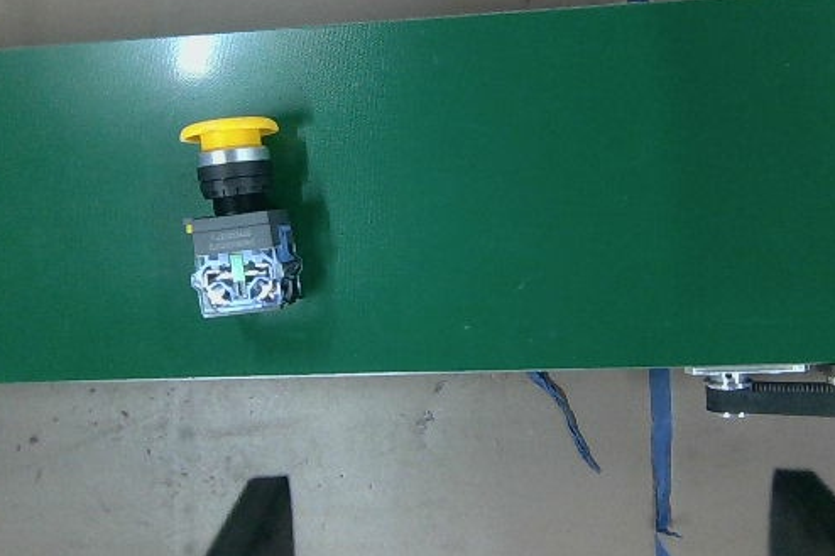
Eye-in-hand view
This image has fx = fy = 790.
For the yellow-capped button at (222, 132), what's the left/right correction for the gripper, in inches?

4.4 in left

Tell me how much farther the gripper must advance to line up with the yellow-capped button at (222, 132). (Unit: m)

Roughly 0.169 m

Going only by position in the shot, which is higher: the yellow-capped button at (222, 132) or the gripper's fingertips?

The yellow-capped button at (222, 132)

